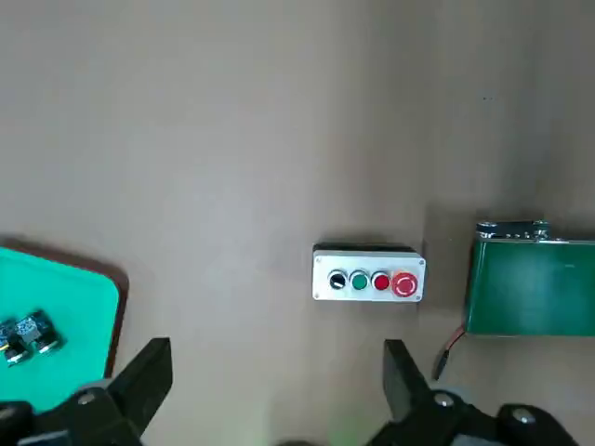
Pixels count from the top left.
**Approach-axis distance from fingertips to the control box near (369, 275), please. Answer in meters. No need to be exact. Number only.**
0.39

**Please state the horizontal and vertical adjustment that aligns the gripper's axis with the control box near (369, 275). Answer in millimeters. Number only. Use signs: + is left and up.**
(-109, -71)

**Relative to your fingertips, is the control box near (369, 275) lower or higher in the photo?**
higher

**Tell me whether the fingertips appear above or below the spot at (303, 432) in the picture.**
above

